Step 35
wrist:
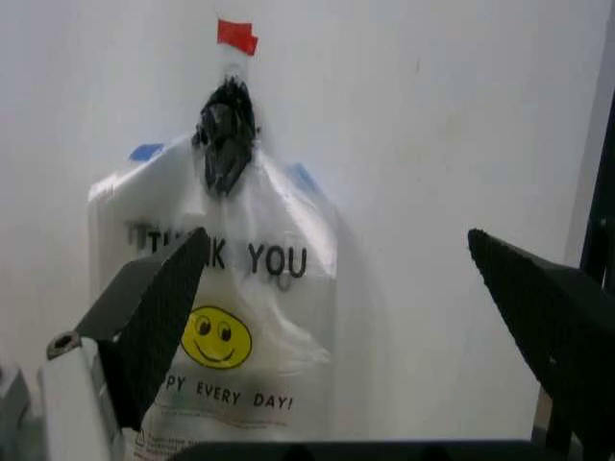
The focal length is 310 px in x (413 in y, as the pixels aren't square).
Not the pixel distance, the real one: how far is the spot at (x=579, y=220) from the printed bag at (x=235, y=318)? Somewhere around 50.1 cm.
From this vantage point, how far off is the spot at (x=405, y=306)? Maybe 46.4 cm.
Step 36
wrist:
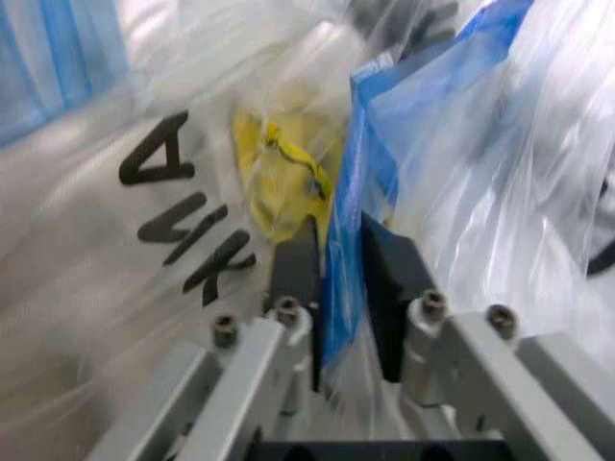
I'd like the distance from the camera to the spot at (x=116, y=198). The camera is 17.4 cm from the spot at (x=116, y=198).
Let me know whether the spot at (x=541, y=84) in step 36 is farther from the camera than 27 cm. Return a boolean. False
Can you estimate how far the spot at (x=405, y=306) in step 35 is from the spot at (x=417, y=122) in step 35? 20.2 cm
